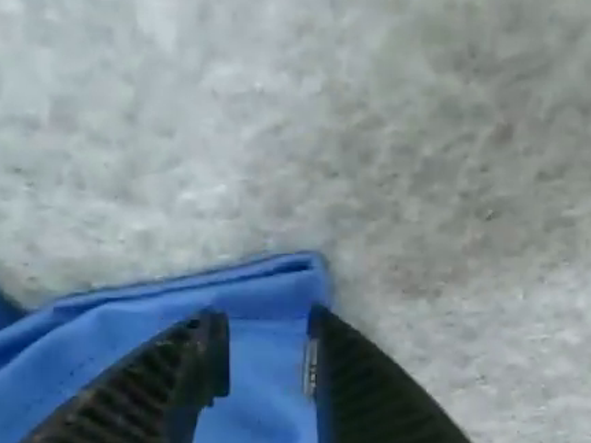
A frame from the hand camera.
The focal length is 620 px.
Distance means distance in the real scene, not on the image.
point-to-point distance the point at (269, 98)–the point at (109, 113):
2.6 centimetres
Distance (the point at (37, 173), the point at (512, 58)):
8.0 centimetres
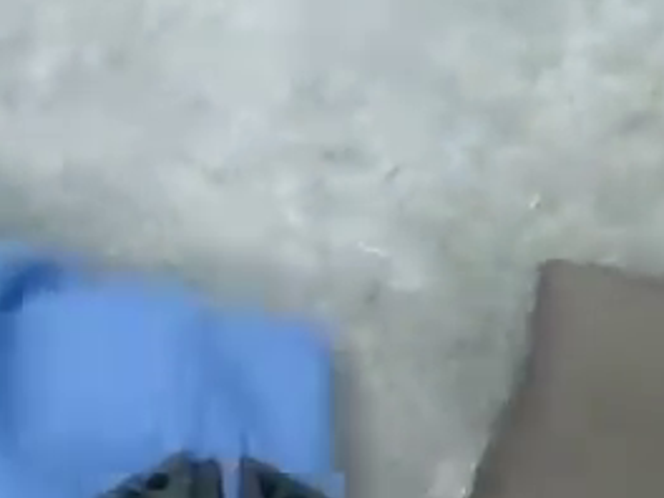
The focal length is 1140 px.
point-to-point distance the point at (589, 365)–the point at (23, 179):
7.8 centimetres
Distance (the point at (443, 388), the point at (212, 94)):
5.2 centimetres
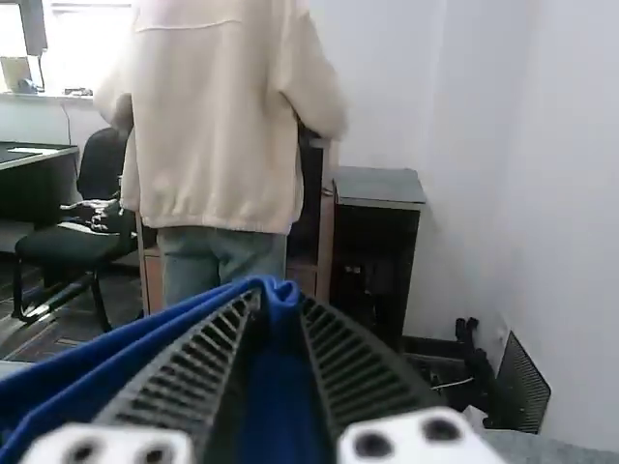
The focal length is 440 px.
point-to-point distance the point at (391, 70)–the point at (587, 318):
107.5 centimetres
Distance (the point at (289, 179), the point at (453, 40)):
98.2 centimetres
